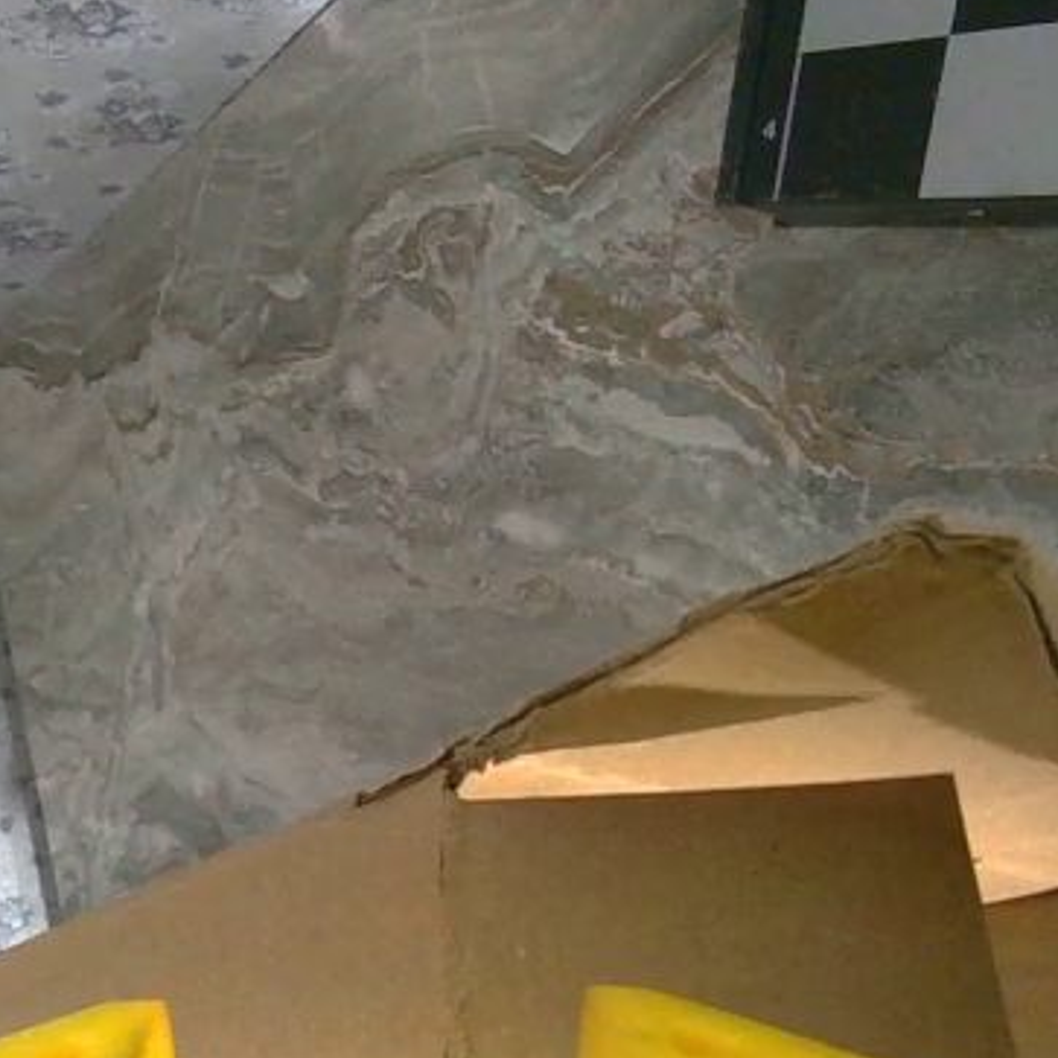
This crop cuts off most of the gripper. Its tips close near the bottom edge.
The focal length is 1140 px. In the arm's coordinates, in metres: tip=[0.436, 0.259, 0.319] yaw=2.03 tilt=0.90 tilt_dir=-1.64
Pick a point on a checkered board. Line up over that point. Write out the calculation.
Checkered board: pixel (1004, 65)
Going straight down, the gripper lands at: (585, 966)
Gap right in the picture ≈ -0.034 m, after correcting for the viewing angle (in raw pixels, the point is right of the landing spot)
Gap up in the picture ≈ 0.163 m
Picture right, in the arm's axes = (cos(yaw), sin(yaw)) = (cos(2.03), sin(2.03)) = (-0.443, 0.896)
Picture up, in the arm's axes = (-sin(yaw), cos(yaw)) = (-0.896, -0.443)
Move = gap right × picture right + gap up × picture up = -0.034 × (-0.443, 0.896) + 0.163 × (-0.896, -0.443) = (-0.131, -0.103) m
Goal = tip + move = (0.436, 0.259) + (-0.131, -0.103) = (0.305, 0.156) m
Length of the move = √((-0.131)² + (-0.103)²) = 0.167 m
Lined up already (within 0.02 m)? 0.167 ≥ 0.02, so no
